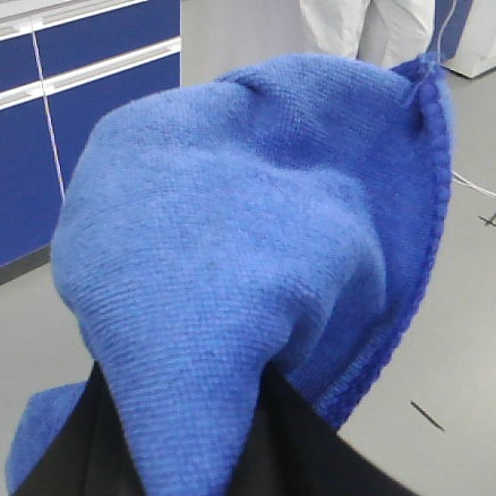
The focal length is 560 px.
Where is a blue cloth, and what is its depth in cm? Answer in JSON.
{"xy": [253, 215], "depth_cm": 10.8}
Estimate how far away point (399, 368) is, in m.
1.344
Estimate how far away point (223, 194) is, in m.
0.109
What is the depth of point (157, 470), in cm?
8.0
